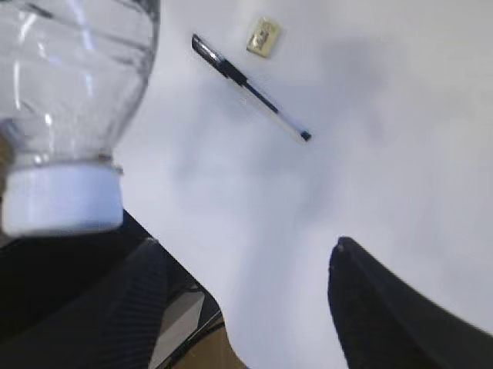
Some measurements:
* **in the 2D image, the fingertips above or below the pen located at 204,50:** below
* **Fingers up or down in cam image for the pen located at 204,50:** up
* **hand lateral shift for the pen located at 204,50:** 1.3 in left
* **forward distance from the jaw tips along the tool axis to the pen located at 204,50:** 11.1 in
